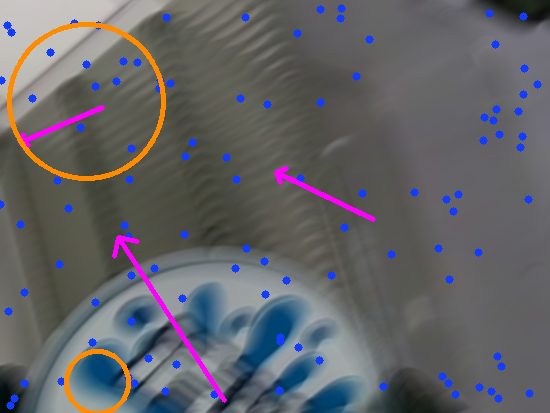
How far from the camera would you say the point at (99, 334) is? 119 mm.
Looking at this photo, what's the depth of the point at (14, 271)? 323 mm.
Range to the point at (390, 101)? 451 mm.
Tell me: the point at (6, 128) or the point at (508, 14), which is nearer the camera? The point at (508, 14).
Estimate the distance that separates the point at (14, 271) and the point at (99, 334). 222 mm.
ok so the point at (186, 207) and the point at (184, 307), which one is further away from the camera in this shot The point at (186, 207).
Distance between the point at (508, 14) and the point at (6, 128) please 272 mm.
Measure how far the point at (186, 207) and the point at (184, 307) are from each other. 175 mm.
